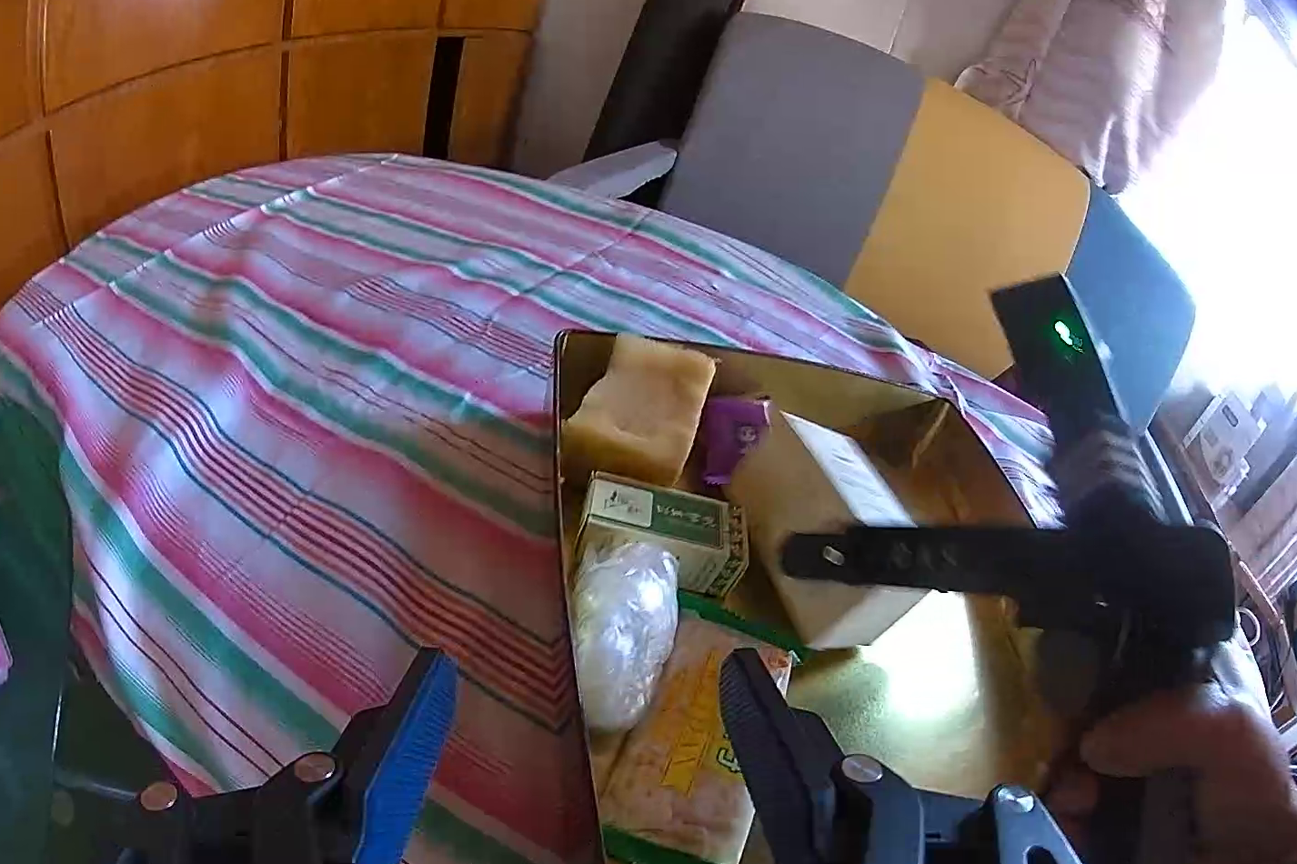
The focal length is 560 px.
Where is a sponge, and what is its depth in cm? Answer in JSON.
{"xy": [637, 421], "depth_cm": 25.0}
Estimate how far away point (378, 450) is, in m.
0.267
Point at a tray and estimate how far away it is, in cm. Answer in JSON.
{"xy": [940, 700], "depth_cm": 23.0}
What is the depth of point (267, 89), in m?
0.545
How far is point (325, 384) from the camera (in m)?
0.292
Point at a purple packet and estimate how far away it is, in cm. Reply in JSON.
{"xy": [733, 426], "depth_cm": 28.5}
